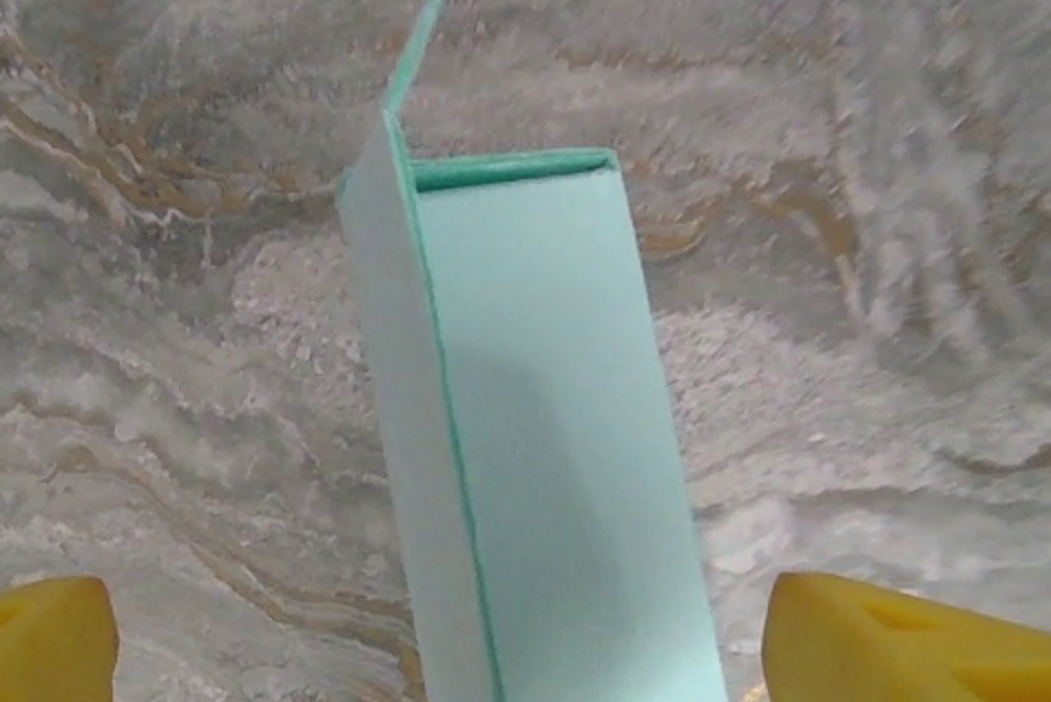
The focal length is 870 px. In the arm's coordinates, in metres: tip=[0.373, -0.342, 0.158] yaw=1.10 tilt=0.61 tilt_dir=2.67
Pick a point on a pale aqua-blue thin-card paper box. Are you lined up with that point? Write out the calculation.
Pale aqua-blue thin-card paper box: at (563, 625)
Going straight down, the gripper lands at: (436, 521)
Offset right in the picture ~ 0.017 m
Offset up in the picture ~ -0.005 m
Picture right, in the arm's axes = (cos(yaw), sin(yaw)) = (cos(1.10), sin(1.10)) = (0.454, 0.891)
Picture up, in the arm's axes = (-sin(yaw), cos(yaw)) = (-0.891, 0.454)
Move = offset right * picture right + offset up * picture up = 0.017 * (0.454, 0.891) + (-0.005) * (-0.891, 0.454) = (0.012, 0.013) m
New position = tip + move = (0.373, -0.342) + (0.012, 0.013) = (0.385, -0.329) m
Length of the move = sqrt(0.012**2 + 0.013**2) = 0.018 m
Lined up (within 0.02 m)? 0.018 < 0.02, so yes
